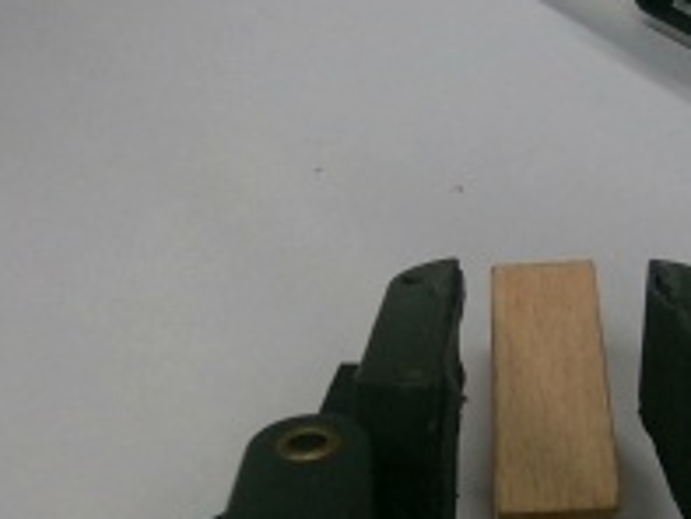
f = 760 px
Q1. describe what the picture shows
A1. A light wooden block sits between two dark gripper fingers over a plain whitish-grey surface, with part of a dark object at the top right corner.

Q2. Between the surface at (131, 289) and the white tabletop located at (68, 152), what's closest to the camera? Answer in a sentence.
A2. The surface at (131, 289) is nearer the lens.

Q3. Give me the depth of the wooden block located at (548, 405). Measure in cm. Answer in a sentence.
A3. It's 9 centimeters away.

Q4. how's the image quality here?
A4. Soft, low-res and a bit dim.

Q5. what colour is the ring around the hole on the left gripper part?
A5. It's a brassy gold colour.

